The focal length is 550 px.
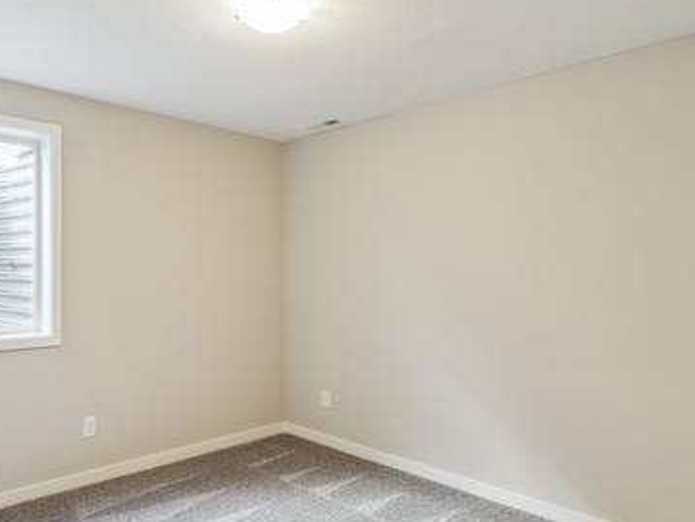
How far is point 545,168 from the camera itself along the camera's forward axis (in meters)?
3.24

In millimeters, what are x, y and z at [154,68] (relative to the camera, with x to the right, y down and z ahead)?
(-1032, -1027, 2812)

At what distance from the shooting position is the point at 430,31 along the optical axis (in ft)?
8.63

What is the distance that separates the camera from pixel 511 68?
3.15m

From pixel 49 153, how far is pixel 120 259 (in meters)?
0.78

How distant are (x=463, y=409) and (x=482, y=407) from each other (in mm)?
128

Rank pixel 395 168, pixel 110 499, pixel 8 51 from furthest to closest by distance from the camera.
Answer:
pixel 395 168 > pixel 110 499 > pixel 8 51

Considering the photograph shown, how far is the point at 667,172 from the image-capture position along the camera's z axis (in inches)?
113

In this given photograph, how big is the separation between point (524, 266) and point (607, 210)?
19.5 inches

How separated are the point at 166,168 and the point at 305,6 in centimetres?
183

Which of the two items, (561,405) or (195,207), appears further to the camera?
(195,207)

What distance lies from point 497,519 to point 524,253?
146 centimetres

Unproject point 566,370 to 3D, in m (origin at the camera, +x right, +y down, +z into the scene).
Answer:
(1.12, 0.59, 3.16)

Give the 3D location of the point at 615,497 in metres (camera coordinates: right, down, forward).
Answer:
(1.29, 1.18, 2.99)

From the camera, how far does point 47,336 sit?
3.00 metres

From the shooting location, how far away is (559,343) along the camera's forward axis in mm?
3188

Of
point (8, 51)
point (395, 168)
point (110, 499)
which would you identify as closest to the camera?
point (8, 51)

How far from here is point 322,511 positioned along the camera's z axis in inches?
121

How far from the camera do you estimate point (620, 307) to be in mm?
3005

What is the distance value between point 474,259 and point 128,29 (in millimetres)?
2307

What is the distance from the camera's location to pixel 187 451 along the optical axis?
3.74 m

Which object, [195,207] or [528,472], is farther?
[195,207]
